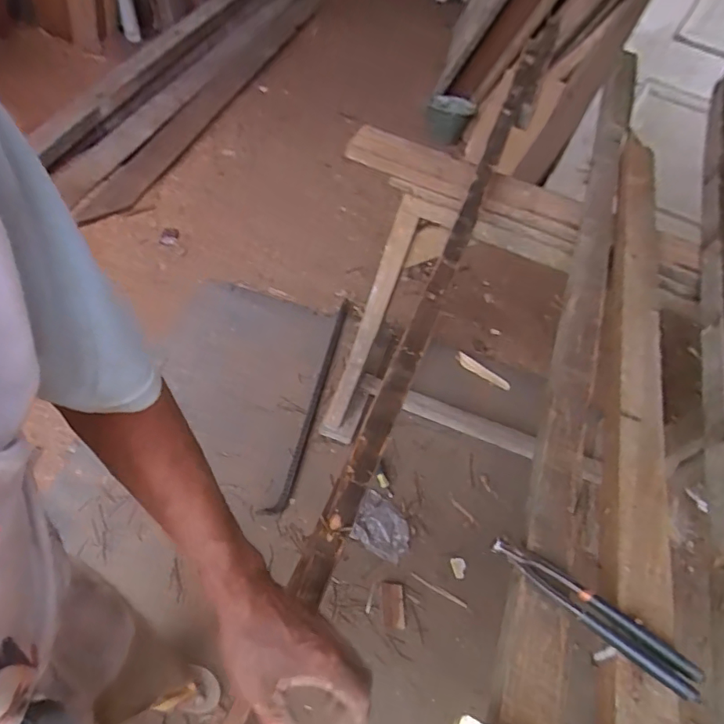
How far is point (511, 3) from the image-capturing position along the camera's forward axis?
2.084 m

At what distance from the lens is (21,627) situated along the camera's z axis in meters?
0.266

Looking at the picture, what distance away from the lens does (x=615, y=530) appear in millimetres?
617

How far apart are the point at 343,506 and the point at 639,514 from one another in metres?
0.347

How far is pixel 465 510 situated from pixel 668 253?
0.769m

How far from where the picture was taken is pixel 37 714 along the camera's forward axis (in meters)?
0.311

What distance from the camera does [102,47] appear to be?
7.752 feet

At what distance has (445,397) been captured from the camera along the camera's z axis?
172.1 cm

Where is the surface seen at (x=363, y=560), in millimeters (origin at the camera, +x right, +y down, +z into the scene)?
(-2, 531, 1317)

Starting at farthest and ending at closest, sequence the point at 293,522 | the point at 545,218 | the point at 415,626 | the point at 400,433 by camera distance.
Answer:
the point at 400,433 → the point at 293,522 → the point at 415,626 → the point at 545,218

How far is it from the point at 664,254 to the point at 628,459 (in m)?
0.479

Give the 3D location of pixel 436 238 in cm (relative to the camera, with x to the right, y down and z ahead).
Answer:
(14.3, -24.3, 120.0)

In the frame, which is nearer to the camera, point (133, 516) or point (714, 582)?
point (714, 582)

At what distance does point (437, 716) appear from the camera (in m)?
1.076

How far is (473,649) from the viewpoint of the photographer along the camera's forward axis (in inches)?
47.08

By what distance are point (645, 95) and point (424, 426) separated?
1202mm

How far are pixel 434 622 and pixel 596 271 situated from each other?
848 mm

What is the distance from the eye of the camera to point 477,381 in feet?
5.769

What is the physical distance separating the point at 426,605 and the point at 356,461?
2.829 ft

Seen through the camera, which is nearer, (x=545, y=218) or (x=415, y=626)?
(x=545, y=218)

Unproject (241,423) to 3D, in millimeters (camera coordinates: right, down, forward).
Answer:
(-374, 198, 1534)

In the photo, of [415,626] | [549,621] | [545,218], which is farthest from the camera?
[415,626]

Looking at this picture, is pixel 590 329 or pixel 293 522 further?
pixel 293 522
